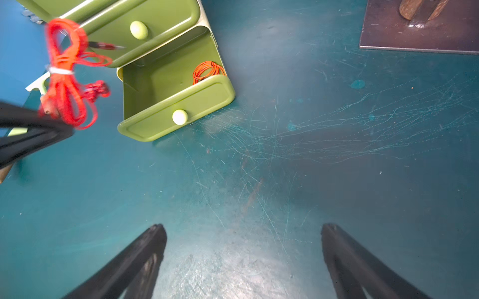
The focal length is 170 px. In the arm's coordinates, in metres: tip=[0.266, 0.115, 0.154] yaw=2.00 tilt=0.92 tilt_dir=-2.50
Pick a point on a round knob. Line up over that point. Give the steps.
Round knob: at (180, 115)
Where the gripper would land: (268, 230)
Error right in the picture ≈ -0.129 m
Error up in the picture ≈ 0.158 m
Picture right, in the arm's axes = (cos(yaw), sin(yaw)) = (cos(2.00), sin(2.00)) = (-0.416, 0.909)
Picture up, in the arm's axes = (-sin(yaw), cos(yaw)) = (-0.909, -0.416)
Move = error right × picture right + error up × picture up = -0.129 × (-0.416, 0.909) + 0.158 × (-0.909, -0.416) = (-0.090, -0.183) m
Goal = tip + move = (0.266, 0.115) + (-0.090, -0.183) = (0.176, -0.068) m
Distance to move = √((-0.090)² + (-0.183)²) = 0.204 m
Lined up to begin with (within 0.02 m)? 0.204 ≥ 0.02, so no
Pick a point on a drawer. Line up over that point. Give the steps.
Drawer: at (168, 17)
Where the gripper would land: (268, 230)
Error right in the picture ≈ -0.127 m
Error up in the picture ≈ 0.286 m
Picture right, in the arm's axes = (cos(yaw), sin(yaw)) = (cos(2.00), sin(2.00)) = (-0.416, 0.909)
Picture up, in the arm's axes = (-sin(yaw), cos(yaw)) = (-0.909, -0.416)
Move = error right × picture right + error up × picture up = -0.127 × (-0.416, 0.909) + 0.286 × (-0.909, -0.416) = (-0.207, -0.234) m
Goal = tip + move = (0.266, 0.115) + (-0.207, -0.234) = (0.059, -0.119) m
Distance to move = √((-0.207)² + (-0.234)²) = 0.312 m
Lined up to begin with (within 0.02 m)? 0.312 ≥ 0.02, so no
